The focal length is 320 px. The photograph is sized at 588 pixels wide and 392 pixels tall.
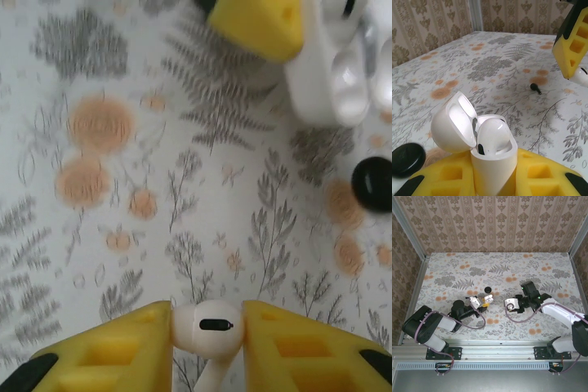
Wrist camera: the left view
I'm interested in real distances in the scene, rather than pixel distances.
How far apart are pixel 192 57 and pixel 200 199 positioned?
113mm

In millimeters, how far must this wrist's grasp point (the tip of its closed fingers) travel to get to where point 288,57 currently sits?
104

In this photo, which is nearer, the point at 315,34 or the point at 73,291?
the point at 315,34

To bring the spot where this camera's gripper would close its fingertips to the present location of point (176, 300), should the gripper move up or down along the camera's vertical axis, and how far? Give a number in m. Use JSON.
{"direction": "down", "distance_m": 0.027}

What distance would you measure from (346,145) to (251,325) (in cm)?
24.2

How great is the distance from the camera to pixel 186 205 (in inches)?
8.27

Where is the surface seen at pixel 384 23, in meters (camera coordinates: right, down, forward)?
(0.069, -0.063, 0.113)

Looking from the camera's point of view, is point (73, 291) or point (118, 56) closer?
point (73, 291)

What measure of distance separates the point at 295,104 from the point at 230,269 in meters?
0.113

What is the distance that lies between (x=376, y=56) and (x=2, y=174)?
19.1cm

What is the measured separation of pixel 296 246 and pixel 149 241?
0.349 ft

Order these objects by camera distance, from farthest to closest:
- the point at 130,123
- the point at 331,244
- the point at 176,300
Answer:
the point at 331,244, the point at 130,123, the point at 176,300

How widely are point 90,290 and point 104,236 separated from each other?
3.1cm

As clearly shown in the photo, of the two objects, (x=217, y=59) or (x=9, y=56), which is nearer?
(x=9, y=56)

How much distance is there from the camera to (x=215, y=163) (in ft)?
0.741

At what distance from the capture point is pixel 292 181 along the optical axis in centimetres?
24.4

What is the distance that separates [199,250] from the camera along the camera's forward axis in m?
0.205

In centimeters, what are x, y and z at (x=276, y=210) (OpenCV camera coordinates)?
(5.9, 1.1, 23.2)

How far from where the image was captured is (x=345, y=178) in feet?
0.863

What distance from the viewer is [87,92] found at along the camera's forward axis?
0.209 metres

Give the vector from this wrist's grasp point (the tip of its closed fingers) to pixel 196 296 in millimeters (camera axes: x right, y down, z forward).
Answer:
(-3, 26, 103)

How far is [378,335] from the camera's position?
0.232m

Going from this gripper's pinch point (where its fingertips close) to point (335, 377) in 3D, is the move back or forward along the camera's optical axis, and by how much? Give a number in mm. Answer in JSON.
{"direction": "back", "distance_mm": 35}

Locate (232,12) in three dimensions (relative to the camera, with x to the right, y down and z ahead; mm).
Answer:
(14, -70, 121)

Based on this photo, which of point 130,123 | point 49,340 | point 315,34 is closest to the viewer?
point 315,34

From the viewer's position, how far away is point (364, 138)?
0.930 feet

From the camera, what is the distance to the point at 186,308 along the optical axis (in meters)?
0.089
